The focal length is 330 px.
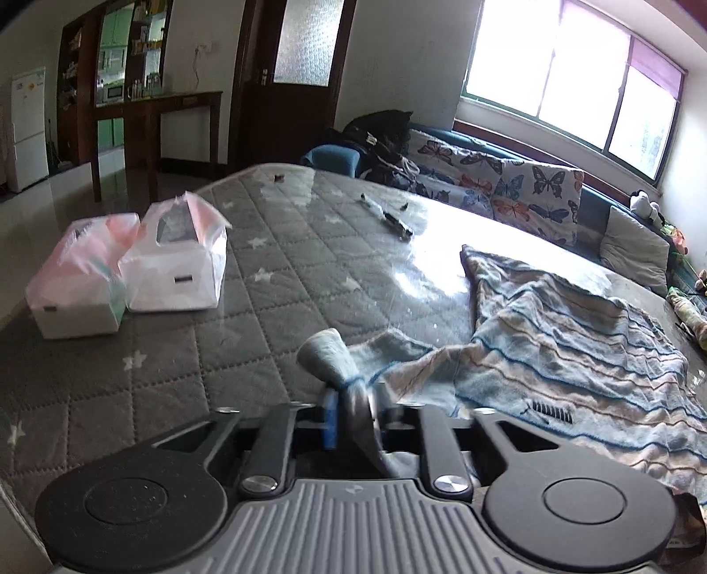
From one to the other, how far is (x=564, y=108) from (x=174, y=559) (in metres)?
3.24

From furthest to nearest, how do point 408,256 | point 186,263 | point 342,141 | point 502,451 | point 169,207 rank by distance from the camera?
1. point 342,141
2. point 408,256
3. point 169,207
4. point 186,263
5. point 502,451

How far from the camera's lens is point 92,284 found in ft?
0.63

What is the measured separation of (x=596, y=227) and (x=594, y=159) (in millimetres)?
929

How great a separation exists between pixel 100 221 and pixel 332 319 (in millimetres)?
252

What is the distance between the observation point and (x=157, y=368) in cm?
21.0

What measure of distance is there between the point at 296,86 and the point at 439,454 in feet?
8.86

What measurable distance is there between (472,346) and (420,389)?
67mm

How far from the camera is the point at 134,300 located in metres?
0.24

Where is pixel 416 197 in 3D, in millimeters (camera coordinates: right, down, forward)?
(121, -224, 619)

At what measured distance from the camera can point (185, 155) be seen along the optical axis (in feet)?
7.92

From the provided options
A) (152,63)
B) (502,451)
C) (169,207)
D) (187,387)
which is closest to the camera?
(502,451)

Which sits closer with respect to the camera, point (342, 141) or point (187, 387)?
point (187, 387)

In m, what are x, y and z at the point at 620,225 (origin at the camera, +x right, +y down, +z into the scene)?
(1.735, -0.554, 1.580)

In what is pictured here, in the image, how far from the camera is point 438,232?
1.627 ft

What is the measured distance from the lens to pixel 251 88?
213.5cm

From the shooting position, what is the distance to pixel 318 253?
1.241 ft

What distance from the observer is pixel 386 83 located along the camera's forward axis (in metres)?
1.77

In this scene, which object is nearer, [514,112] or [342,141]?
[342,141]

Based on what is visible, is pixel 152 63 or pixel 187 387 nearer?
pixel 187 387

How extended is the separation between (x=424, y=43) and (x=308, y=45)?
1055 millimetres

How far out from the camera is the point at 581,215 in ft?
5.58

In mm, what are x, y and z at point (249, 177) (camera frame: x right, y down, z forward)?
(-203, -253, 567)
